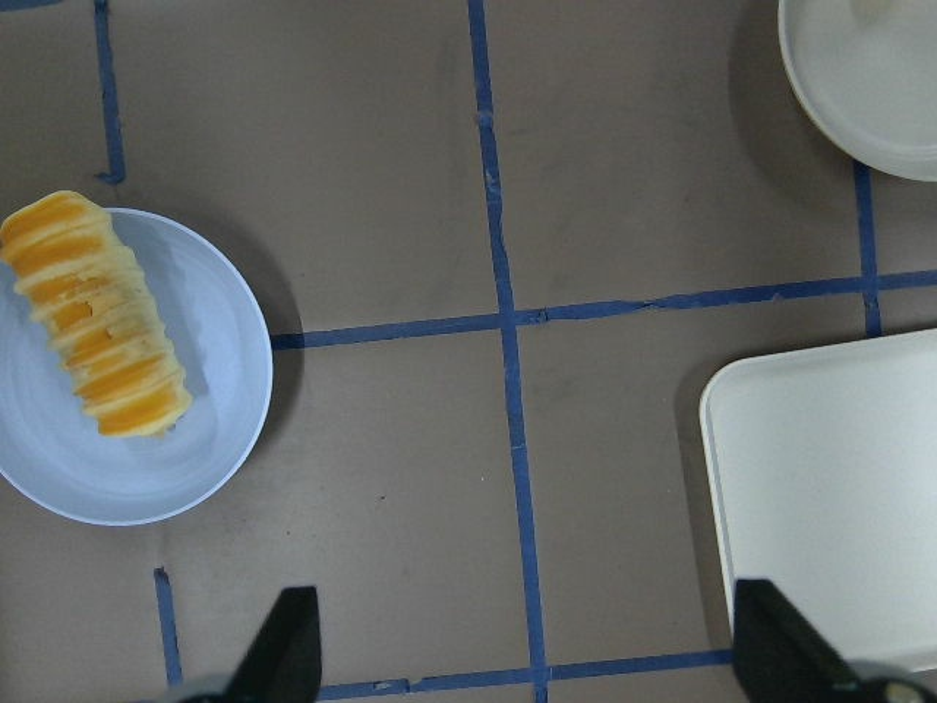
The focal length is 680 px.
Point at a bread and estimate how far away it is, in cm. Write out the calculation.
Pixel: (82, 281)
Edges: (35, 203), (165, 431)
Size in pixels = sqrt((165 - 35)**2 + (431 - 203)**2) = 262 px
Actual size ~ 15.2 cm
Depth = focal length * actual size / size in pixels = 680 * 15.2 / 262 = 39.5 cm
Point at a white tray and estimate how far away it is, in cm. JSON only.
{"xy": [822, 435], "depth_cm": 44.2}
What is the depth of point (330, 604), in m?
0.453
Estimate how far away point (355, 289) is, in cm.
44.3
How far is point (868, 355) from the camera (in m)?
0.439
